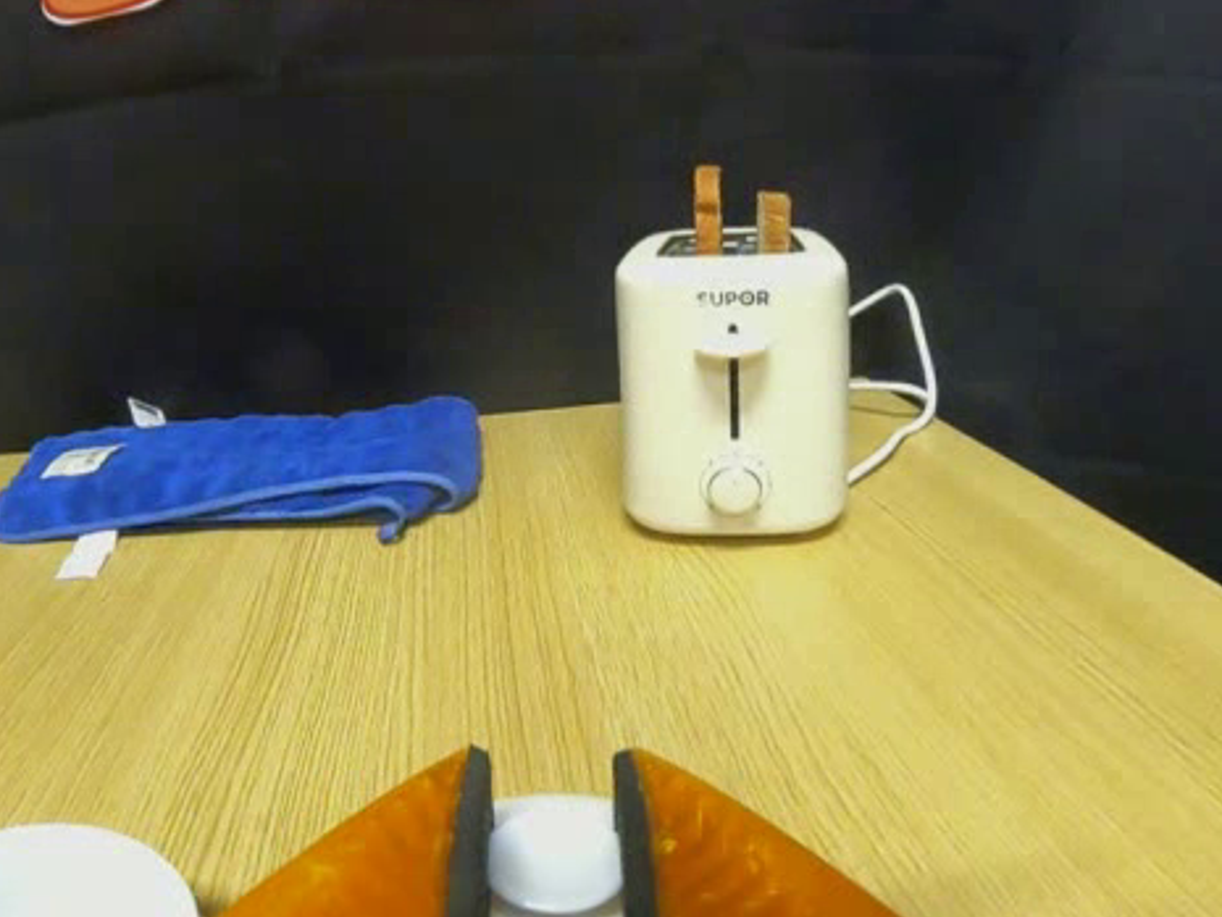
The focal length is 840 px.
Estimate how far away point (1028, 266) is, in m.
0.620
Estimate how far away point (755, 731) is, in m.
0.275
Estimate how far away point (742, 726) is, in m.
0.279
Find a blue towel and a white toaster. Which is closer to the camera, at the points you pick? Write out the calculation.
Blue towel: pixel (211, 471), depth ≈ 51.9 cm
White toaster: pixel (726, 313), depth ≈ 40.0 cm
Depths: 40.0 < 51.9
Closer to the camera: white toaster
